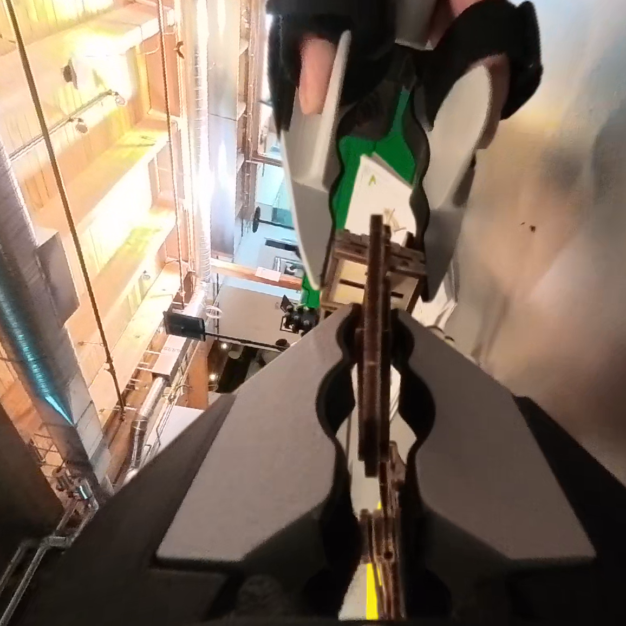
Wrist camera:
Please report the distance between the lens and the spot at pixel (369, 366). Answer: Approximately 10.5 centimetres.
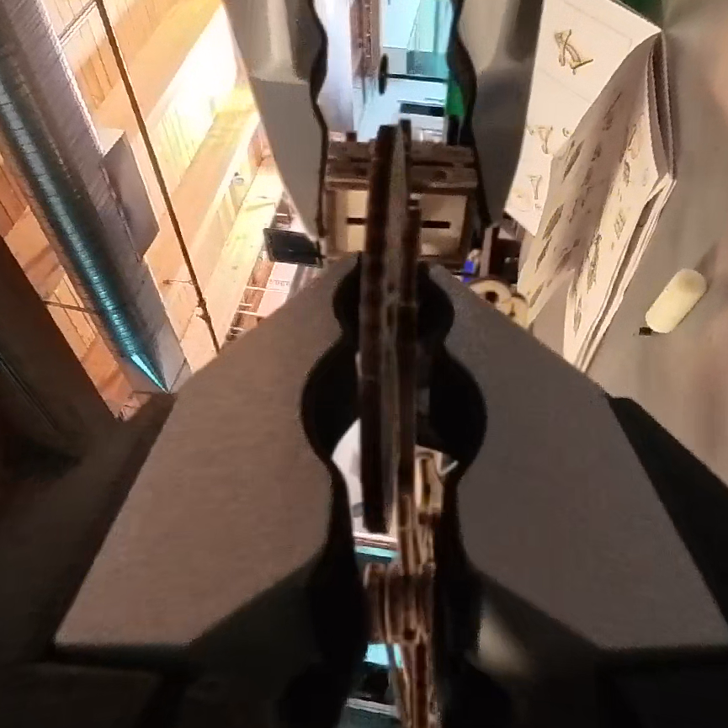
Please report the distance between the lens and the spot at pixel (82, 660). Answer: Approximately 6.6 centimetres.
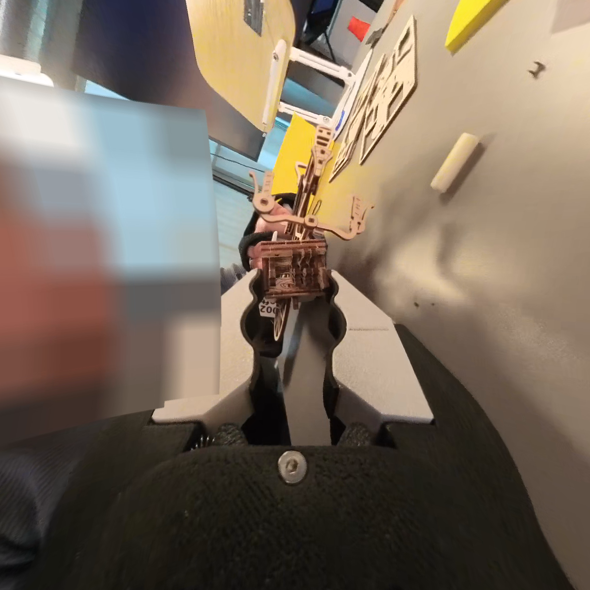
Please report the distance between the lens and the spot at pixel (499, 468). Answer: Approximately 5.3 centimetres.
